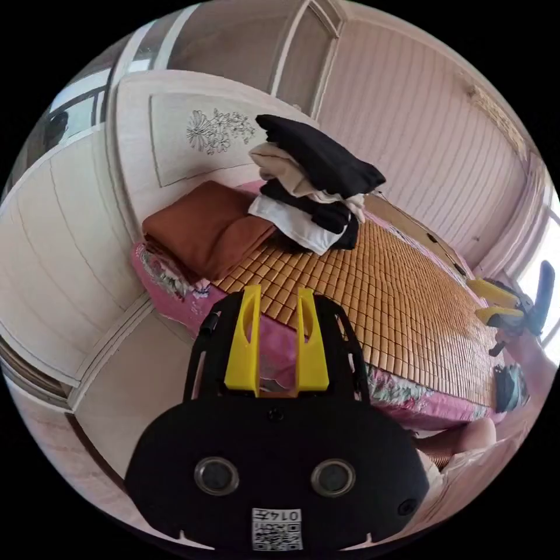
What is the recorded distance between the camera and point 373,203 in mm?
1316

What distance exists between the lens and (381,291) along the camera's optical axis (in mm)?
499

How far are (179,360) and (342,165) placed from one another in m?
1.039

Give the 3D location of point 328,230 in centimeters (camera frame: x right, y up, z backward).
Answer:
(12.4, 15.0, -41.0)

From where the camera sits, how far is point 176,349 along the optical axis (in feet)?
2.468

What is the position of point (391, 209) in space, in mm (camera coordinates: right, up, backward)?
(1193, 845, -1440)

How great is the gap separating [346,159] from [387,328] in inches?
18.20

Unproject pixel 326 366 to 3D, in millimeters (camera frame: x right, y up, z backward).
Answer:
(20, -36, -68)

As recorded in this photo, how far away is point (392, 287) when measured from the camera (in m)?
0.531

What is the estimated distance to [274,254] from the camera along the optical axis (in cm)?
49.4

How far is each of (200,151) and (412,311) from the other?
104.7 cm

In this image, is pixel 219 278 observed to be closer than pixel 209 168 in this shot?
Yes

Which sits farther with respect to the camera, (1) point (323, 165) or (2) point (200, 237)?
(2) point (200, 237)

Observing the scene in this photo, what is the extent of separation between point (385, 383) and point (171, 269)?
24.47 inches

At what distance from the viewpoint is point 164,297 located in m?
0.517

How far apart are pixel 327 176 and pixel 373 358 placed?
42.3cm

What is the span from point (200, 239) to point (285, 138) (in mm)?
326

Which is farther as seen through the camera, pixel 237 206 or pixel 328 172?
pixel 237 206

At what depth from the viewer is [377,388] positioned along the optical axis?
304mm

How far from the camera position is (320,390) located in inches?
2.38

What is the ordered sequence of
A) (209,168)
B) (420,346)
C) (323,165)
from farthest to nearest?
(209,168) → (420,346) → (323,165)

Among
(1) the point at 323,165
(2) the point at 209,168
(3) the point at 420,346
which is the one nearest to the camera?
(1) the point at 323,165

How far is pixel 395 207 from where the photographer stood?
157.8 centimetres
